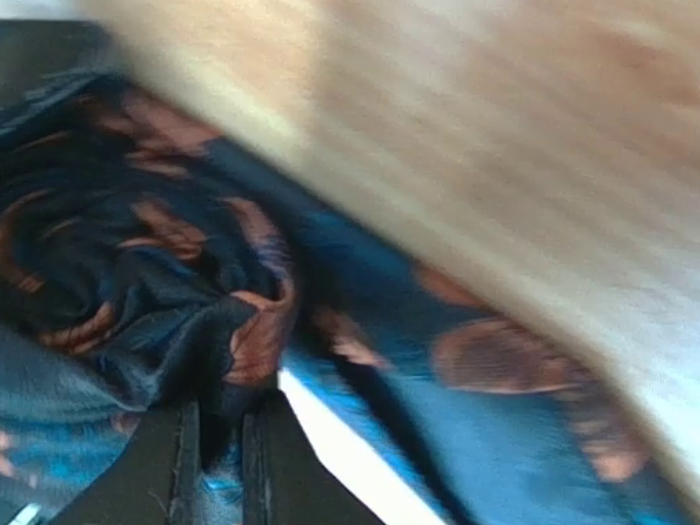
Work out how far the point at <627, 346> is from the camera's viewpoint. Report lengths in centimeters.
10.8
Work out how far the point at <611, 69> is from the camera's viewpoint. Report lengths in centimeters.
7.7
Work out how far the point at <309, 325> is from the camera's viewpoint. Report lengths in centimeters.
14.4
Work out how far the point at <28, 194> is from the camera's viewpoint. Report lengths in centimeters.
14.0
Work out how far the point at <489, 226> is from the camera's viewpoint. Report lengths in centimeters.
10.7
Work out how far the point at <689, 131> is from the camera's viewpoint. Report lengths in centimeters.
7.7
Report the depth value at the point at <481, 51>. Report lengths in centimeters.
8.6
